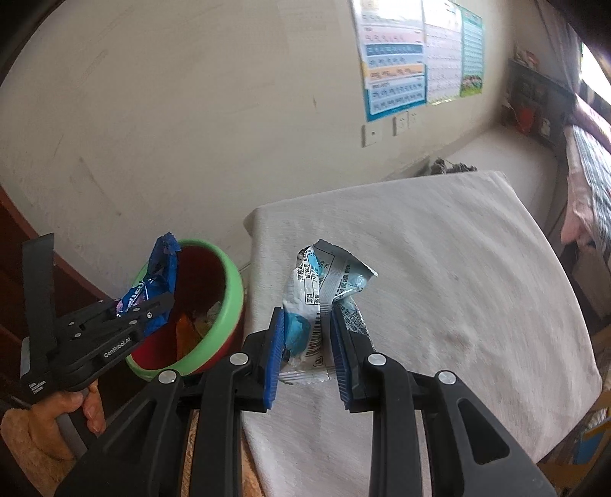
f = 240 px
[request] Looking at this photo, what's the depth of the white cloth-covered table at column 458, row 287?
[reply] Close to 27.0 centimetres.
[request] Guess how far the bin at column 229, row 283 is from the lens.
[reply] Looks like 30.1 centimetres.
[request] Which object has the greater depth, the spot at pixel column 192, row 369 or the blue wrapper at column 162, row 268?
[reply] The spot at pixel column 192, row 369, I'd say.
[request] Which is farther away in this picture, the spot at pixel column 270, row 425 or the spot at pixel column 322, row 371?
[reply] The spot at pixel column 270, row 425 lies farther out.
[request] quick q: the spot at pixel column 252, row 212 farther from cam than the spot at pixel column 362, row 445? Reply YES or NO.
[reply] YES.
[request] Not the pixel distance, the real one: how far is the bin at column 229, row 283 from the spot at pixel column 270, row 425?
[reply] Roughly 18.9 centimetres in a straight line.
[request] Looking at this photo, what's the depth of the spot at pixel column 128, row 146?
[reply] The depth is 35.7 centimetres.
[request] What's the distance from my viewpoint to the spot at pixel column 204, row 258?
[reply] Around 39.4 centimetres.
